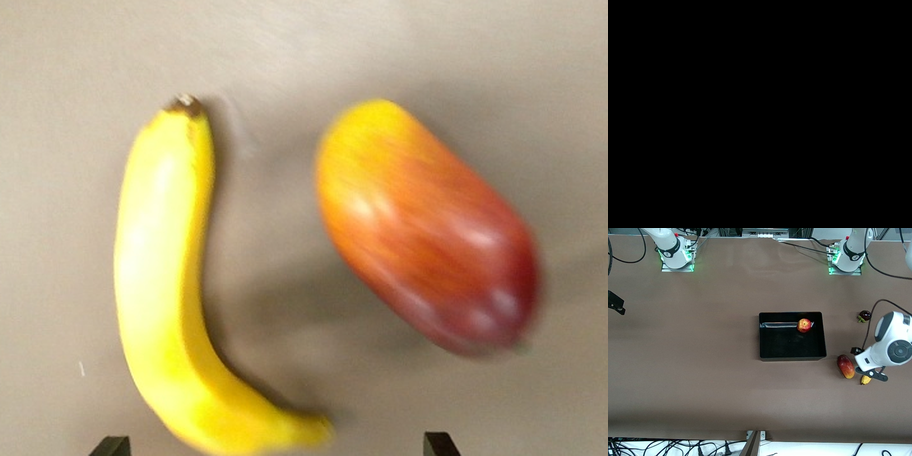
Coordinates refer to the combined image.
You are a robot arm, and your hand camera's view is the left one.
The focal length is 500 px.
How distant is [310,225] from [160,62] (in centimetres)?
9.9

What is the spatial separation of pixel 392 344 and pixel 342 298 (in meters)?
0.037

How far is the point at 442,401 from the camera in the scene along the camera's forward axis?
10.26 inches

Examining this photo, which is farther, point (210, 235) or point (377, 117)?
point (210, 235)

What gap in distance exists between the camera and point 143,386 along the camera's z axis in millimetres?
234

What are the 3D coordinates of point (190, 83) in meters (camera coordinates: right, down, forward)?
(-0.051, -0.064, 0.225)

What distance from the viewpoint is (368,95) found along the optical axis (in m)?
0.218

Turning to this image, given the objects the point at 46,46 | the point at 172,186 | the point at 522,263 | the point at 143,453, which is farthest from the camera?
the point at 143,453

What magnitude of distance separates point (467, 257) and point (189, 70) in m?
0.143

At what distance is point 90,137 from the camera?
0.237 meters

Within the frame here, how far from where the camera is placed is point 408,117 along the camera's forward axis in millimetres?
193

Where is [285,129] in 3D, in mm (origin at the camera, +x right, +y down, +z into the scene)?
(-9, -44, 226)

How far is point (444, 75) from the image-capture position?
0.697 ft

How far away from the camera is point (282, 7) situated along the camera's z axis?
0.694 ft

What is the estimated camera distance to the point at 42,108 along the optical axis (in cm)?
23.5

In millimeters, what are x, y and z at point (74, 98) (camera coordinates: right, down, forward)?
(-106, -59, 232)

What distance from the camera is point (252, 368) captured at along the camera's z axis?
0.267 meters

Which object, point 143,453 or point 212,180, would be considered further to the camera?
point 143,453

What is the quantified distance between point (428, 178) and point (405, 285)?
4.0cm

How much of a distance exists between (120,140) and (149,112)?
0.067ft

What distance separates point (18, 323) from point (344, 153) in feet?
0.694

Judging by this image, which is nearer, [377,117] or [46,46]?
[377,117]

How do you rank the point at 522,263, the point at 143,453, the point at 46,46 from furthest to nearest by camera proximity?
the point at 143,453 → the point at 46,46 → the point at 522,263
